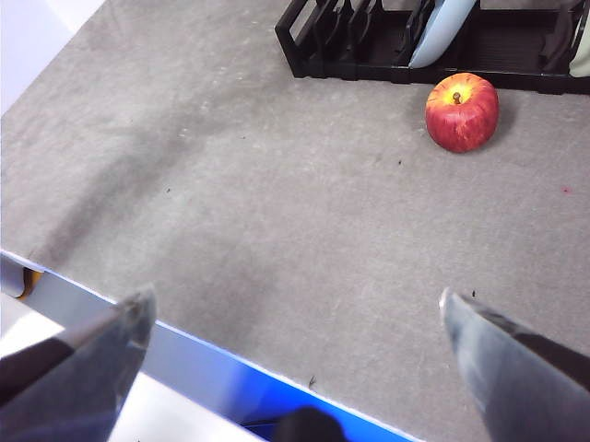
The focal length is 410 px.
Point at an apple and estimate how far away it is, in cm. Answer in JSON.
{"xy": [461, 110], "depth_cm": 39.1}
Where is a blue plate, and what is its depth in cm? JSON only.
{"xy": [442, 31], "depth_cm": 39.7}
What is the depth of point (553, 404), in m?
0.086
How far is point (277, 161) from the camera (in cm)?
51.6
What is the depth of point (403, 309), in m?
0.379
